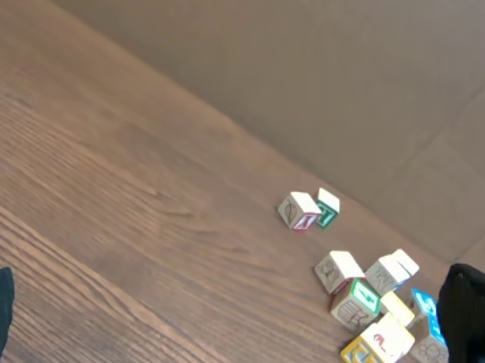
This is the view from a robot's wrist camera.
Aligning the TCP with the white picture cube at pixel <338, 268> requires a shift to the right.
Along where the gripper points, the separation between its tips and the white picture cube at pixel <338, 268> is 0.24 m.
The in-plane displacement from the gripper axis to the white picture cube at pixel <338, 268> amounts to 0.12 m to the right and 0.22 m down.
